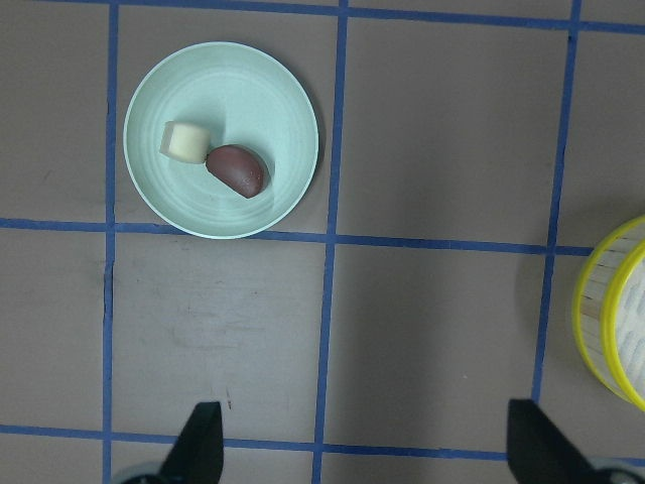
Input: Measured only along the gripper's pointing direction, how far away from the fingertips is the cream-white bun at column 185, row 140?
Options: 13.7 cm | 30.0 cm | 6.3 cm
Output: 30.0 cm
Input: up or down, end-effector frame, gripper line to the cream-white bun at column 185, row 140, how far
Options: 12.5 cm down | 12.5 cm up
Output: 12.5 cm up
Input: Side of the reddish-brown bun at column 237, row 168 with respect to the end effector: left or right?
Options: right | left
Output: left
Input: The cream-white bun at column 185, row 140, relative to the gripper: left side or right side?
Options: left | right
Output: left
Input: How far forward is the reddish-brown bun at column 237, row 168, measured from the fingertips along where the gripper points?
Options: 19.7 cm | 31.5 cm
Output: 31.5 cm
